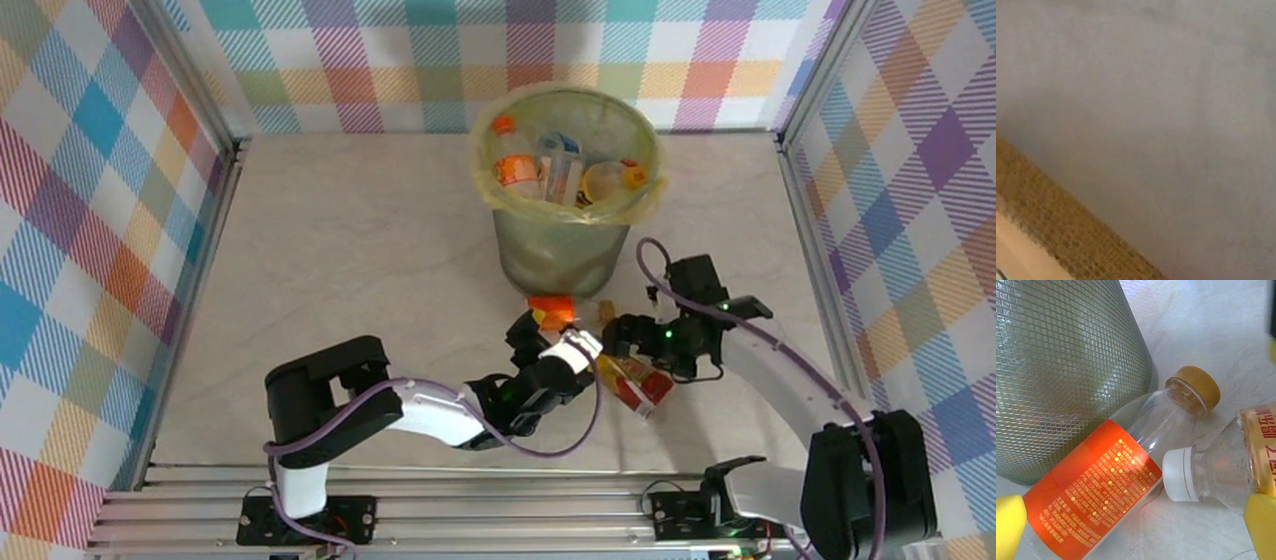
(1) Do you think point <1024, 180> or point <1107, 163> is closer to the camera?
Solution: Point <1024, 180>.
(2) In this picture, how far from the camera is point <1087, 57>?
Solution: 0.139 meters.
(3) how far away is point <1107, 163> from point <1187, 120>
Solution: 0.022 meters.
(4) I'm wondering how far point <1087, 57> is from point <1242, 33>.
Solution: 0.035 meters.
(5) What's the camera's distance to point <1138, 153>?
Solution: 0.140 meters.
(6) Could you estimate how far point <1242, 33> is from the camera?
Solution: 0.131 meters.
